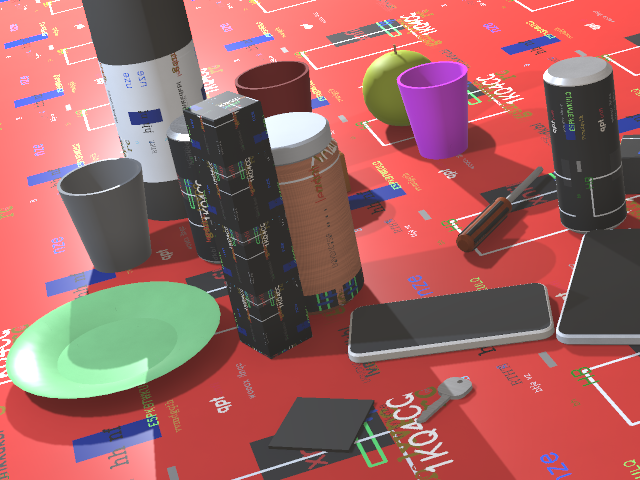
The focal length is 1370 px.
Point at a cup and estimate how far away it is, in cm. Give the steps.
Location: (109, 212)
Edge pixels: (97, 161), (111, 272)
Span in pixels = √((111 − 97)² + (272 − 161)²) = 112 px
Actual span ≈ 10.2 cm
Distance = focal length × actual span / span in pixels = 1370 × 10.2 / 112 = 124.8 cm
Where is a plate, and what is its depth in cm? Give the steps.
Location: (113, 340)
Edge pixels: (6, 366), (219, 313)
Span in pixels = √((219 − 6)² + (366 − 313)²) = 219 px
Actual span ≈ 16.7 cm
Distance = focal length × actual span / span in pixels = 1370 × 16.7 / 219 = 104.5 cm
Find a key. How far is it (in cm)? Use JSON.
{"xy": [447, 393], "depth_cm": 92.7}
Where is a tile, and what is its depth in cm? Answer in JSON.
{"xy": [322, 424], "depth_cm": 92.4}
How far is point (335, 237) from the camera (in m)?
1.038
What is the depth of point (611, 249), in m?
1.051
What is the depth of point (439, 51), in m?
1.549
